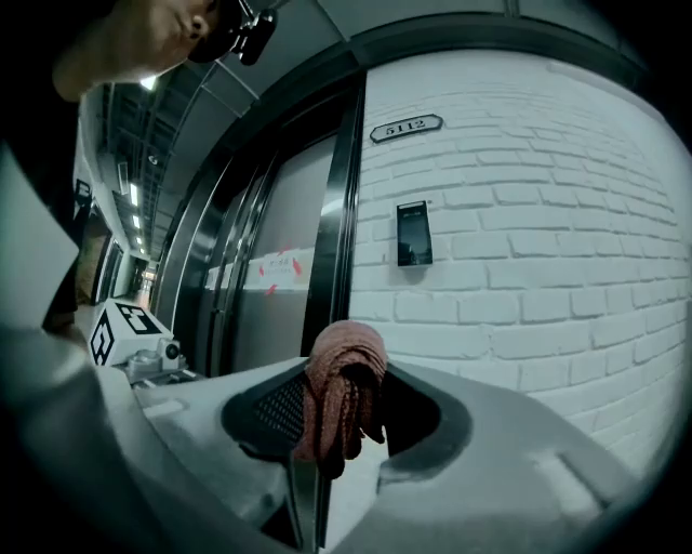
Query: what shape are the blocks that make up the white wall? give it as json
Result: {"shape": "rectangular"}
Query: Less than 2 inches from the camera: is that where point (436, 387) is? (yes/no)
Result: No
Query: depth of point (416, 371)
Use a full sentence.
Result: Point (416, 371) sits 3.2 inches from the camera.
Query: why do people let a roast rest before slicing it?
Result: so it keeps its juices
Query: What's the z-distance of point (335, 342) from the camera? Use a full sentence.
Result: The z-distance from the camera to point (335, 342) is 3.4 inches.
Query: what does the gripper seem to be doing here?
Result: holding a reddish-brown knitted item
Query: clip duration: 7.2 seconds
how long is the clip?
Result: 7.2 seconds
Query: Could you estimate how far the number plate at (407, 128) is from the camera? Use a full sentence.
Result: From the viewpoint of this photo, the number plate at (407, 128) is 17.5 inches away.
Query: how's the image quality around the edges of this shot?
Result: the edges fade to black and the view is curved, like through a fisheye lens.
